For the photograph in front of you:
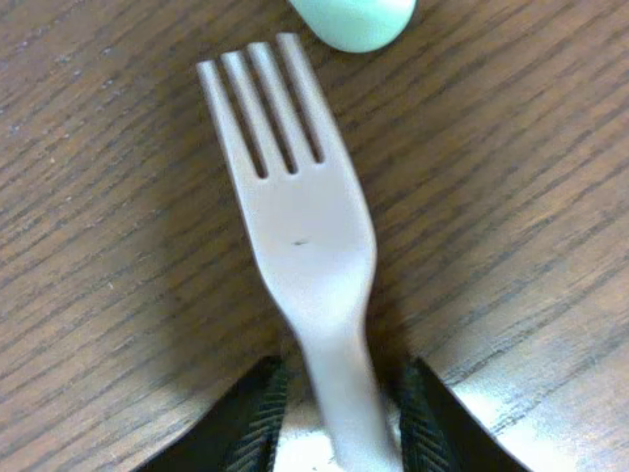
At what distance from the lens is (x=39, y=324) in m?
0.102

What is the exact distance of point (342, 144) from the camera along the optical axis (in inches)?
3.48

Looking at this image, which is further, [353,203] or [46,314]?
[46,314]

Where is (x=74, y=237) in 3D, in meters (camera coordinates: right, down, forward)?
(-0.054, 0.000, 0.098)

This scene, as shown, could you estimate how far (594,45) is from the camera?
0.082 metres

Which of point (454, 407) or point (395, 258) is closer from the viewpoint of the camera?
point (454, 407)

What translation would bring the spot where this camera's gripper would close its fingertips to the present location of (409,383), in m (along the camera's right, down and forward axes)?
(0.014, -0.005, -0.010)

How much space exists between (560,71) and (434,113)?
27 mm

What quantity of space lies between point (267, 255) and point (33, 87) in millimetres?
64

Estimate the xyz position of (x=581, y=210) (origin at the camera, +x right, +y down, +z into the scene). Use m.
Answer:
(0.057, -0.005, 0.087)

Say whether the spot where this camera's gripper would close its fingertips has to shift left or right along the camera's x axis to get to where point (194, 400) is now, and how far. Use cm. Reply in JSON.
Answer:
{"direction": "left", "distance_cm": 3.4}

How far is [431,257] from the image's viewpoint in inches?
3.61

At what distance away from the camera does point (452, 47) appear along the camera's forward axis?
0.279 ft

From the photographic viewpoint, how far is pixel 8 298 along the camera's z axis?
10.2cm

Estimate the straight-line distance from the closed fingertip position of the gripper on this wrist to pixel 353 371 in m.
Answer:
0.012

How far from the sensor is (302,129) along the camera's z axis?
0.283ft

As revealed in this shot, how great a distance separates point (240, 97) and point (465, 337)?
7.2 cm

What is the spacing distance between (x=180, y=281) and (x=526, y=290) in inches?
3.03

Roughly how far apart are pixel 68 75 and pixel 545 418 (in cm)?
13.0

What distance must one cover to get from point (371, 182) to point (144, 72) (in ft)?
0.175

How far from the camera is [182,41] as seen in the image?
0.295 ft

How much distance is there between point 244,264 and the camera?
9.6 cm

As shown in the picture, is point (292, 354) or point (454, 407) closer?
point (454, 407)

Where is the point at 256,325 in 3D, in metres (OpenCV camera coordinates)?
(-0.013, 0.020, 0.098)
